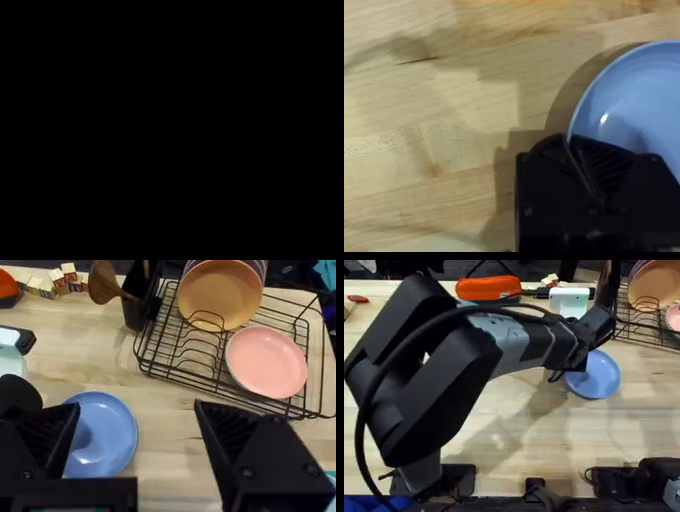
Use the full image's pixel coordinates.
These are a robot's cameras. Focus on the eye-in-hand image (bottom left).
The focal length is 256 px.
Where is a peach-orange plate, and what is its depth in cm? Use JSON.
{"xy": [220, 291], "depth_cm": 56.2}
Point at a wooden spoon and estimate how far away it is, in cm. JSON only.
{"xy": [106, 284], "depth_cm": 42.7}
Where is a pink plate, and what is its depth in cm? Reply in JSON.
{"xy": [267, 361], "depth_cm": 57.6}
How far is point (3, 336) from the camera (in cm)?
30.7
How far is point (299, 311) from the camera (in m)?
0.669
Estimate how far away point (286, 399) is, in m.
0.574
